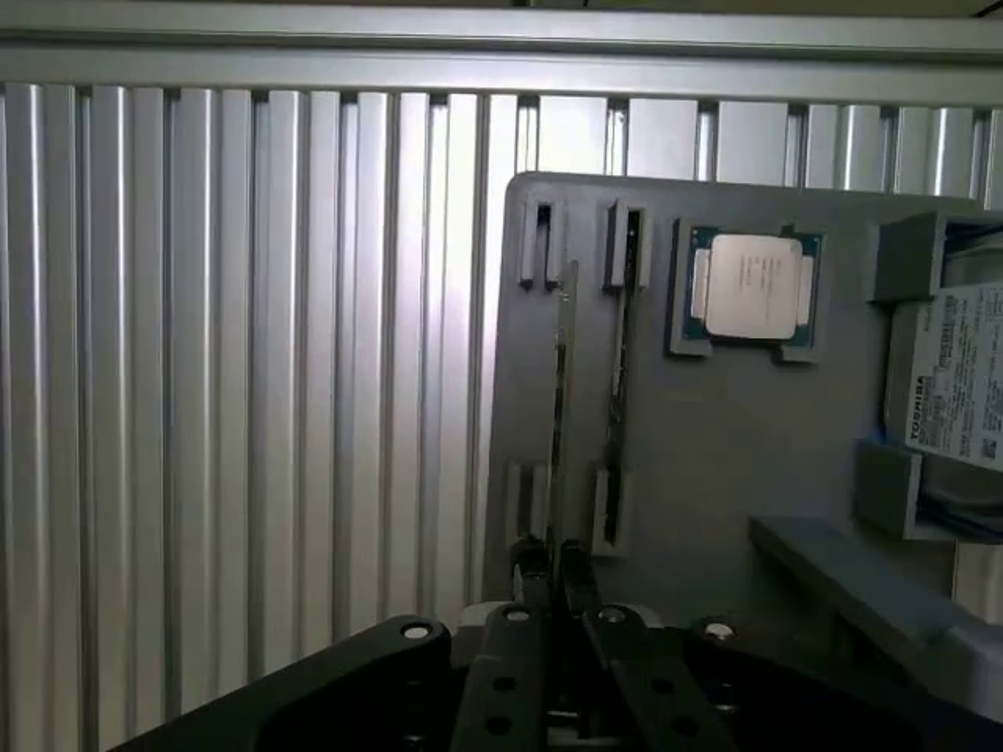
The picture puts the square silver processor chip at (749, 274) at a depth of 9.8 inches.
The true width of the square silver processor chip at (749, 274) is 1.9 inches.
